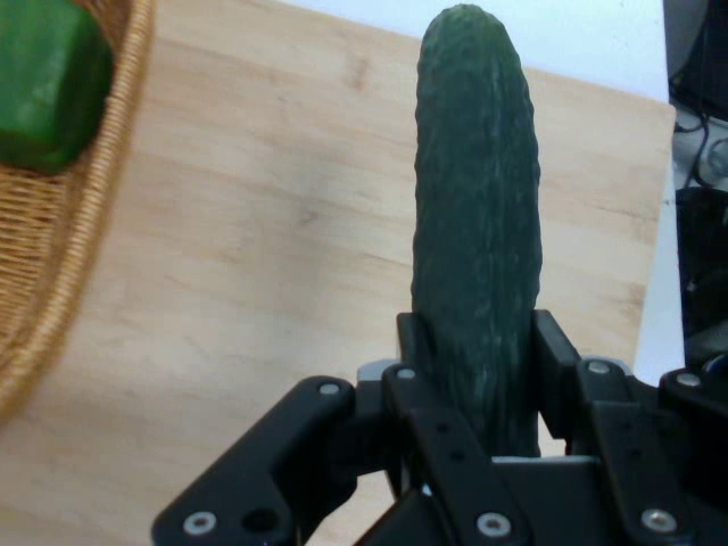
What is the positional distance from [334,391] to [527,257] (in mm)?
70

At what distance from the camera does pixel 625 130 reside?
41.4cm

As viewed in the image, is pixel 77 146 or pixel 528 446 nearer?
pixel 528 446

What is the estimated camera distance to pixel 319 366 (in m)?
0.356

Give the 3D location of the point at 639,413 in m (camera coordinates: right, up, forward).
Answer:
(0.048, -0.025, 0.121)

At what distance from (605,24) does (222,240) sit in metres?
0.277

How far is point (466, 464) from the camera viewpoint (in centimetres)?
10.7

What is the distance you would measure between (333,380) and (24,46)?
0.268 metres

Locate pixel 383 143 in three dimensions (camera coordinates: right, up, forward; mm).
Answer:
(11, 75, 399)

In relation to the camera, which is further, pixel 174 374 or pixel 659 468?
pixel 174 374

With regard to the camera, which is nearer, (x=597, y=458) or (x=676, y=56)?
(x=597, y=458)

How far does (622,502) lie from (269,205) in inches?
12.11

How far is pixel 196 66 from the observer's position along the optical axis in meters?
0.407

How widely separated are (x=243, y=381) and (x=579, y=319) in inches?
7.16

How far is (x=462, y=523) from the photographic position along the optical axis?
9.4 centimetres

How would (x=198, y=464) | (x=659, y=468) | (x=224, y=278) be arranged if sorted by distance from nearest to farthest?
(x=659, y=468) → (x=198, y=464) → (x=224, y=278)

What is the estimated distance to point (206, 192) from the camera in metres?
0.383

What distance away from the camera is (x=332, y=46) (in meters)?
0.418

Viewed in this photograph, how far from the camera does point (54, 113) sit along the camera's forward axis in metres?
0.329

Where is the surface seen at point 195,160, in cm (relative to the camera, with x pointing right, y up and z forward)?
(-9.6, 6.3, 38.9)

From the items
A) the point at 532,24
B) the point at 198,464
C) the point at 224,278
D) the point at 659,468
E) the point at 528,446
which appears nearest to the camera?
the point at 659,468

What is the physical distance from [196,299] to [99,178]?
87mm

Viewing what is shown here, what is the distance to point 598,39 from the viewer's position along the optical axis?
437 mm
